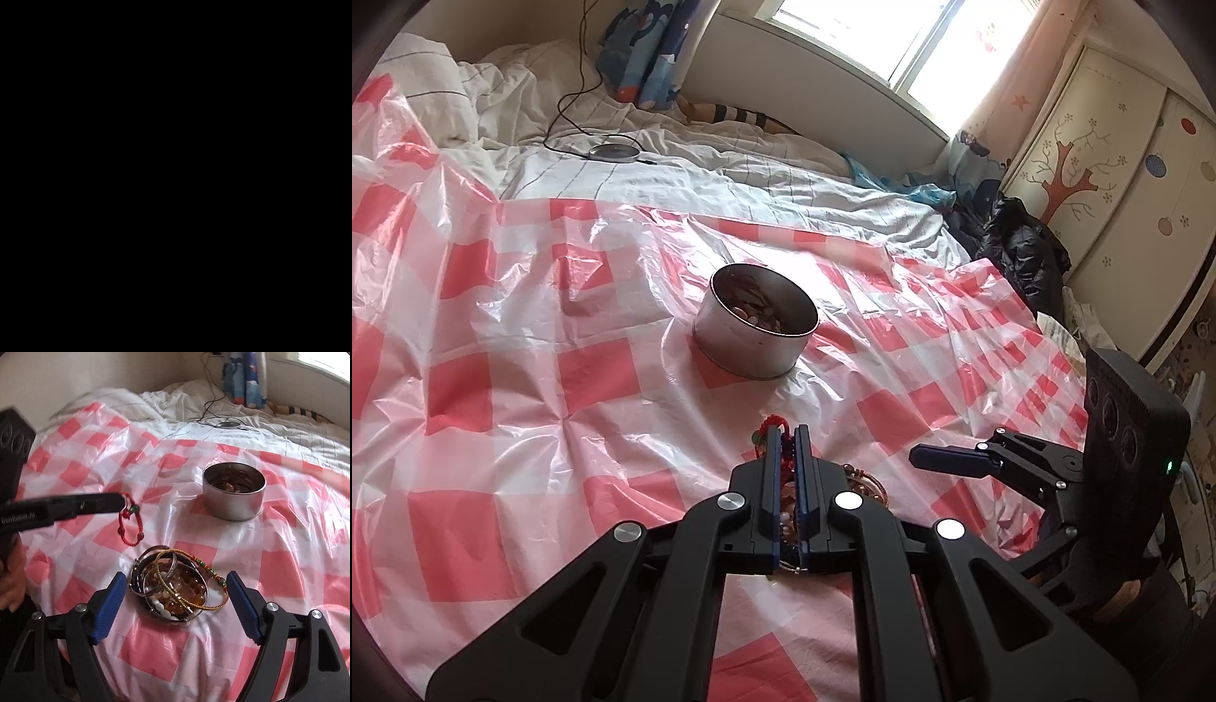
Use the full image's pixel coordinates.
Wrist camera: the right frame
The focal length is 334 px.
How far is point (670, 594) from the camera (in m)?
0.048
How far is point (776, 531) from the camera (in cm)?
7.1
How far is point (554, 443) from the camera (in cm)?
15.9
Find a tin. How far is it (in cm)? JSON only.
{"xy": [754, 330], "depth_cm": 23.7}
